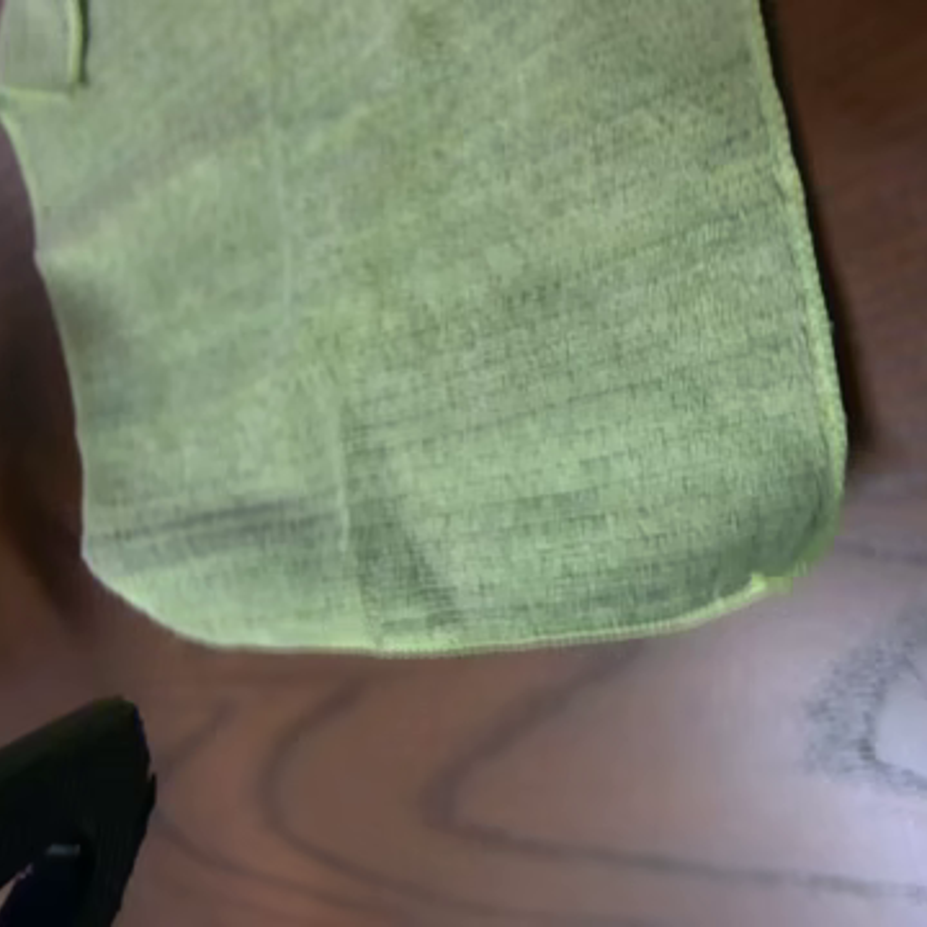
the green cloth near <428, 253> side-to-side offset from the fingertips (inches; count right as positive)	-1.2
wrist frame vert delta from the tool axis to the green cloth near <428, 253> (inches; count down as positive)	-1.1
jaw tips to the green cloth near <428, 253> forward along the gripper's axis (inches)	6.4
